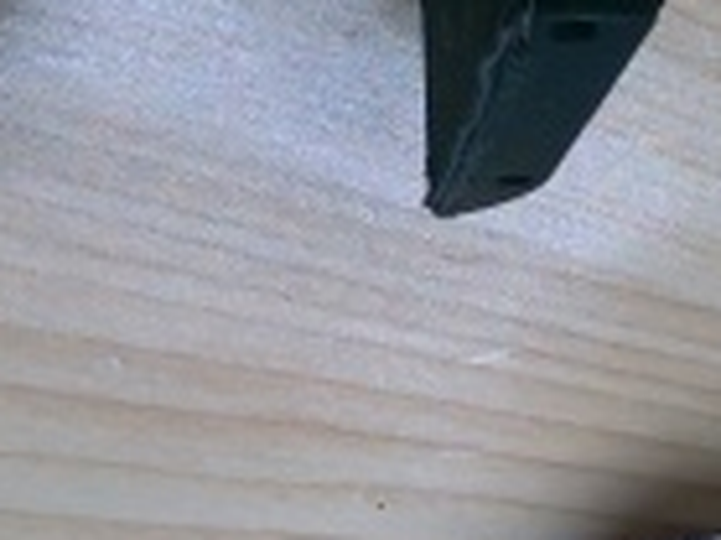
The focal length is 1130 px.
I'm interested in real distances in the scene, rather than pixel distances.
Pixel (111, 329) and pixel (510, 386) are 4.7 centimetres apart.
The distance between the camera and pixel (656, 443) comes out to 14.4 centimetres.
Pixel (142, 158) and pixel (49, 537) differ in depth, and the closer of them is pixel (142, 158).
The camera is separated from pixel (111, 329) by 12.9 centimetres.
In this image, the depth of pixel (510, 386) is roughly 13.7 centimetres.
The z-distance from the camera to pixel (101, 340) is 12.9 centimetres.
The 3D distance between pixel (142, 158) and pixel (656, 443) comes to 7.2 centimetres.
